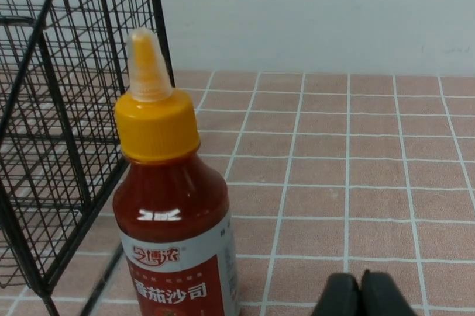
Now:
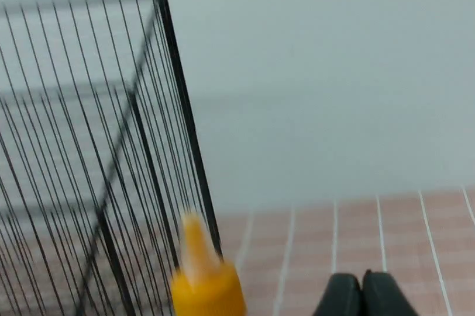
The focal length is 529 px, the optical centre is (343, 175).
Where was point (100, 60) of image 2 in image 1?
out of view
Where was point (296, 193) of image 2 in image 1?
[263, 56]
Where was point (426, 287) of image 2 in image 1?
[388, 162]
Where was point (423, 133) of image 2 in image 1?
[407, 7]
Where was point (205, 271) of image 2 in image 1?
[153, 84]
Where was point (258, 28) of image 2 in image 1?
out of view
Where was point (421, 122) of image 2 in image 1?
out of view
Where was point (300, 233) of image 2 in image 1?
[264, 98]
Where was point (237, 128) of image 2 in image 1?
out of view
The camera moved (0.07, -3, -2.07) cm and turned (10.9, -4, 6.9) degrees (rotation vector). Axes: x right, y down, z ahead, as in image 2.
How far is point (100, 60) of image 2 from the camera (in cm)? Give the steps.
In image 1: out of view, so can't triangulate
Depth ≈ 55.3 cm
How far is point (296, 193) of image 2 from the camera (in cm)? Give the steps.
In image 1: (263, 56)
Lens distortion: small
With the camera's turn undone = (263, 56) rotated by (-10.9, 4, -6.9) degrees = (295, 167)
Shift in y = 167 − 193 = -26 px
Pixels from centre = 167 − 175 = -8 px
Depth = (focal length × move down − pixels from centre × move ahead) / shift = (529 × (-3) − (-8) × (-2.07)) / (-26) = (-1587 − 16.56) / (-26) = -1603.56 / (-26) = 61.7 cm
